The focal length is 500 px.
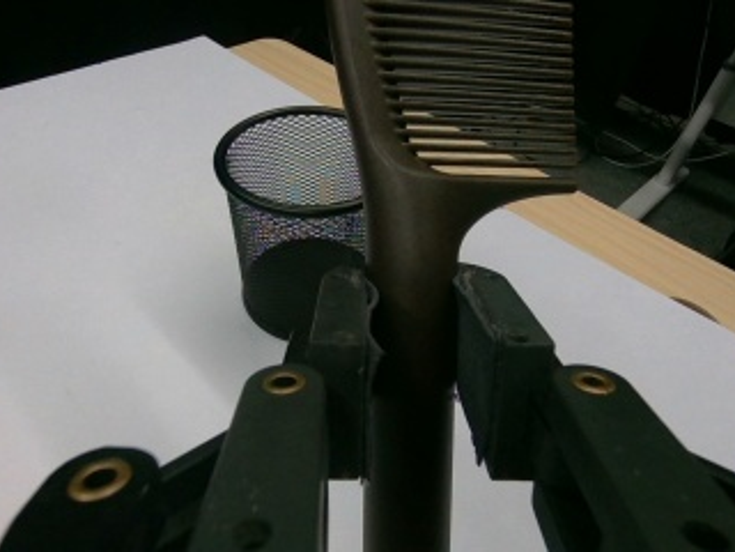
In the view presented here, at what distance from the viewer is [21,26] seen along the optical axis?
0.749 metres

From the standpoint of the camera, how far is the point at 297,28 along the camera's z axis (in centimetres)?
139.4

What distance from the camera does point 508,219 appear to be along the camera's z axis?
1.204ft

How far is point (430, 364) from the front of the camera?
9.3 centimetres

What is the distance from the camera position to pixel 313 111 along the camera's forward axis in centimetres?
26.6

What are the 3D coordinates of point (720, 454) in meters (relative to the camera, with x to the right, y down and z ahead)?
(0.178, 0.090, 0.249)

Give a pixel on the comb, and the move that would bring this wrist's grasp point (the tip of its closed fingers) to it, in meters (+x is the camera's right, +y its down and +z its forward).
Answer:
(446, 127), offset (0.006, -0.036, -0.020)

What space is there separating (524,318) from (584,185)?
1.618 metres

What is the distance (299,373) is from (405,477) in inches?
1.41

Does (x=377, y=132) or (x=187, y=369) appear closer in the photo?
(x=377, y=132)

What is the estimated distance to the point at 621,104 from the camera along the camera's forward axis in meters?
1.823

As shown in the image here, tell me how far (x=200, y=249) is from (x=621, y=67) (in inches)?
57.33

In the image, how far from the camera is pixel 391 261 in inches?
3.63

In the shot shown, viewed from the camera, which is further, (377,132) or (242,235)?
(242,235)

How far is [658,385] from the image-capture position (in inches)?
10.81

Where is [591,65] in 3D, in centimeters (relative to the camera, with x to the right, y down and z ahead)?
(69.0, -64.8, 152.8)

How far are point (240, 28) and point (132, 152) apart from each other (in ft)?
2.997

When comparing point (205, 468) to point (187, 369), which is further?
point (187, 369)
